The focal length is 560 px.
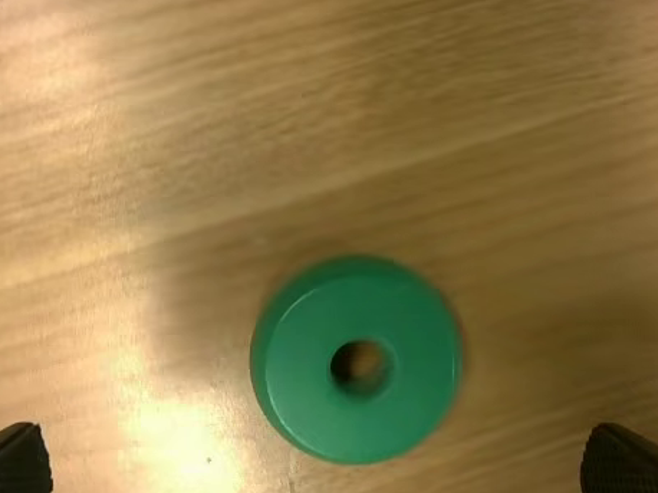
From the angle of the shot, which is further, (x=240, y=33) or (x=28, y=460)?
(x=240, y=33)

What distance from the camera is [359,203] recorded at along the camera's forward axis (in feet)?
0.54

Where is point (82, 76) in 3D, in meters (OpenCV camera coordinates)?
(-0.068, -0.047, 0.153)

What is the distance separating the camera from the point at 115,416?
16.3 centimetres

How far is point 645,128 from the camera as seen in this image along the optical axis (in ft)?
0.55

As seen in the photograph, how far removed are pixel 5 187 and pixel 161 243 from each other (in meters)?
0.05

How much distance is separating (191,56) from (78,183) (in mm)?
48

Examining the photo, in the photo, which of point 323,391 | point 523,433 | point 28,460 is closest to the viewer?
point 28,460

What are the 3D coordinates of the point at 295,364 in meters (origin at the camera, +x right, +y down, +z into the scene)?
(-0.009, 0.031, 0.147)

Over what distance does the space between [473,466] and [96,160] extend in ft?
0.47

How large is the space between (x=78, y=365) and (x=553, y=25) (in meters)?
0.17

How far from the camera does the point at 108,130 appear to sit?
0.509 feet

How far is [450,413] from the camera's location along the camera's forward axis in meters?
0.17

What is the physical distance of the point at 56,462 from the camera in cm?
16.2

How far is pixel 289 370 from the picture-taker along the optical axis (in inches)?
5.77

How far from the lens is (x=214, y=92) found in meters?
0.16

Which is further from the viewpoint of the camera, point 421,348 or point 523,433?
point 523,433
